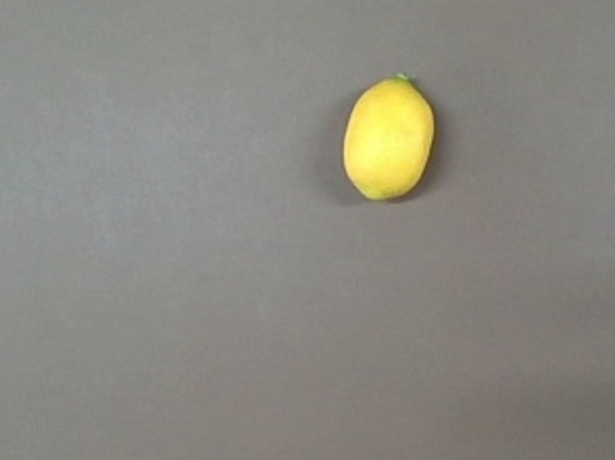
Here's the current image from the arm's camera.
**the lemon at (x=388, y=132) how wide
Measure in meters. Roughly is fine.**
around 0.06 meters

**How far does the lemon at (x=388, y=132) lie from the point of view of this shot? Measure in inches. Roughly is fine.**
around 22 inches

